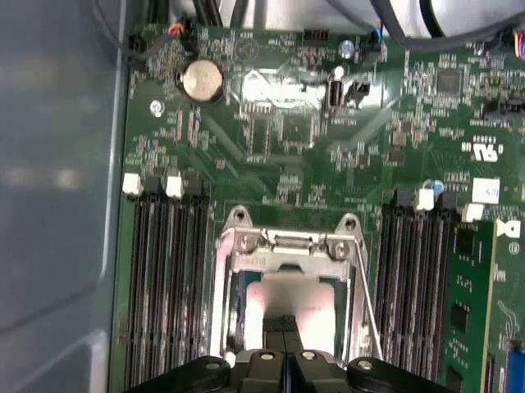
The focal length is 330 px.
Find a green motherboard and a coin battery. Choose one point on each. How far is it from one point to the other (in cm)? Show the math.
Green motherboard: pixel (271, 155), depth ≈ 16.5 cm
Coin battery: pixel (202, 80), depth ≈ 16.1 cm
Difference in the image plane ≈ 5.1 cm
Depth difference = 16.5 − 16.1 = 0.4 cm
Straight-line distance = √(difference in the image plane² + depth difference²) = √(5.1² + 0.4²) = 5.1 cm
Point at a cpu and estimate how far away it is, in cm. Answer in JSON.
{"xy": [283, 293], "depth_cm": 15.6}
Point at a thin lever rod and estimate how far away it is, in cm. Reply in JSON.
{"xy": [367, 298], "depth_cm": 16.1}
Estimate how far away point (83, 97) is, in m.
0.14
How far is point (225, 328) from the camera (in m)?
0.16
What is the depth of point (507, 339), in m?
0.16
